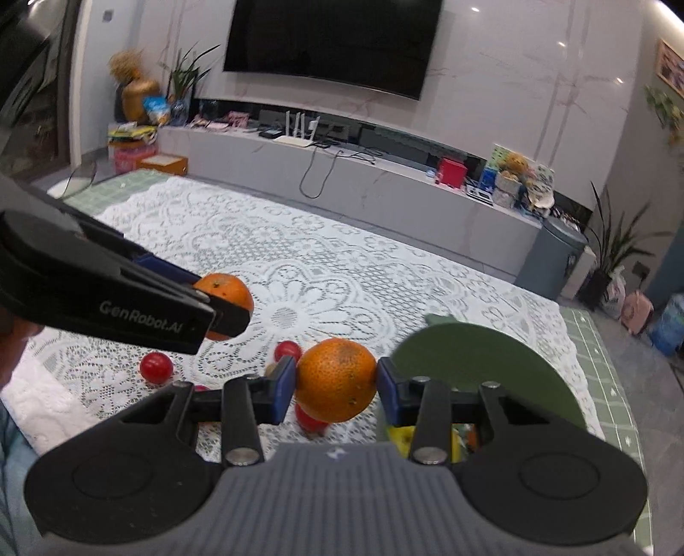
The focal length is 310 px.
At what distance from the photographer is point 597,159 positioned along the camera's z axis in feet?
4.16

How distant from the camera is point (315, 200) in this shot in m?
1.69

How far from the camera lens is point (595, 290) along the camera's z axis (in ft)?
4.69

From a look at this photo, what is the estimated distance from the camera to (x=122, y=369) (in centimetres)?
25.6

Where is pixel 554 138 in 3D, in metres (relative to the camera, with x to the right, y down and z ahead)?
(1.202, -0.824, 1.326)

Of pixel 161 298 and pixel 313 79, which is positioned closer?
pixel 161 298

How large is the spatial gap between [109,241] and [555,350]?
55.8 centimetres

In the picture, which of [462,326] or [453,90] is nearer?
[462,326]

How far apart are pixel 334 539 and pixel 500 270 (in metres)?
1.75

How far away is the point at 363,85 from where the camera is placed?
57.00 inches

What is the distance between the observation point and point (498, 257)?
4.999ft

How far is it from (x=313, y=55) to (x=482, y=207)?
1.21m

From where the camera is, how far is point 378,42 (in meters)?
1.29

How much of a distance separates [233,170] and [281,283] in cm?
158.3

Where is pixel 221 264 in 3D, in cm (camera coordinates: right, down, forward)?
(-16.2, -3.3, 43.0)

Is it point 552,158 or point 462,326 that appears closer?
point 462,326

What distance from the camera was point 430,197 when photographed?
1.50 metres

